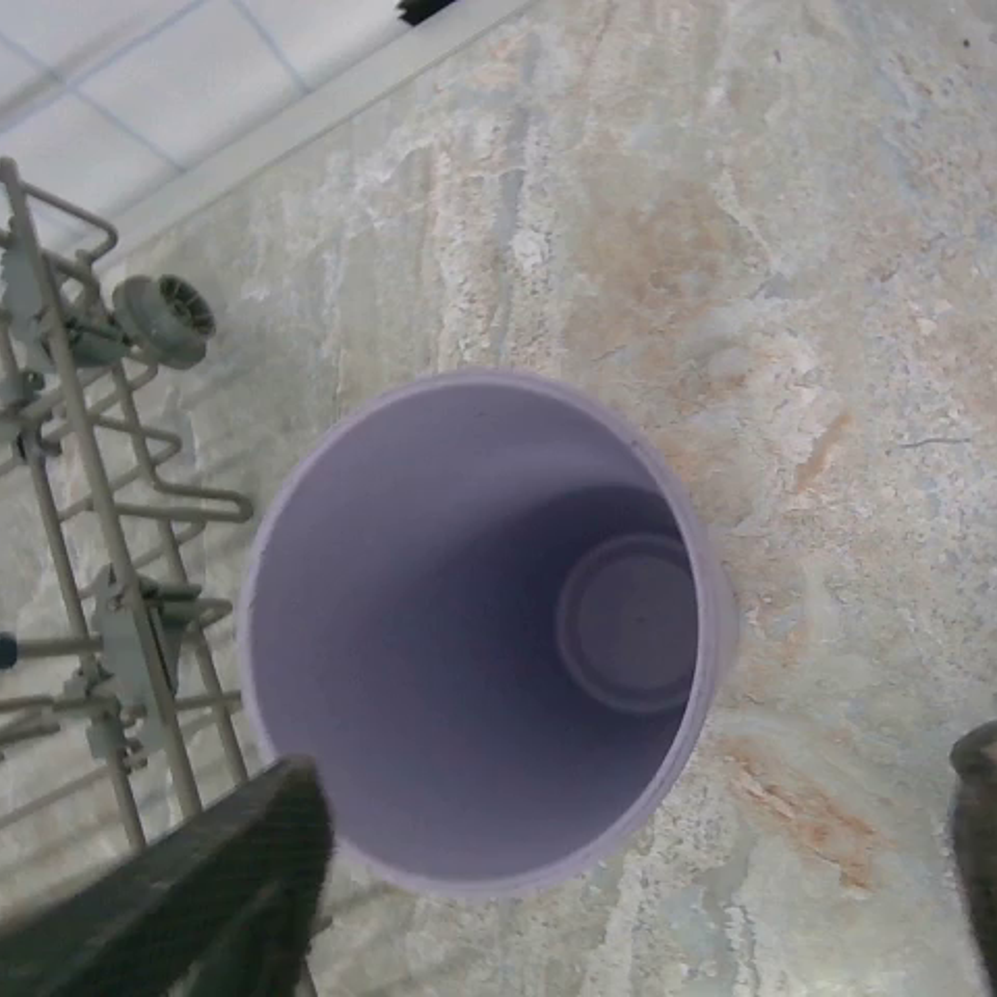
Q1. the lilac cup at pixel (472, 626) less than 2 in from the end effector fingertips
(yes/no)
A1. no

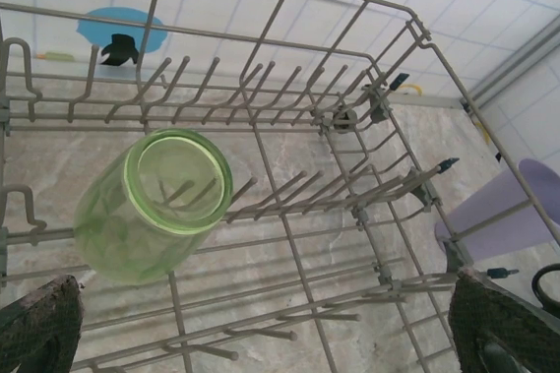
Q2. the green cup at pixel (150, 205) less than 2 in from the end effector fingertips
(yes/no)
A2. no

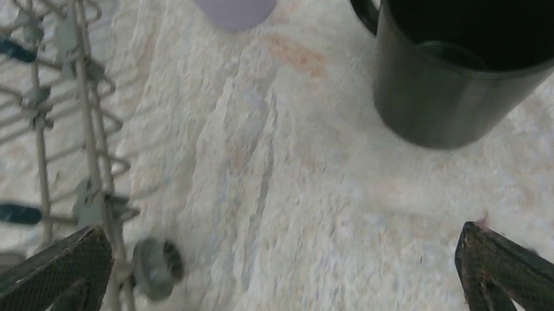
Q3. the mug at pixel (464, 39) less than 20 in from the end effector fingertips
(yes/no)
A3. yes

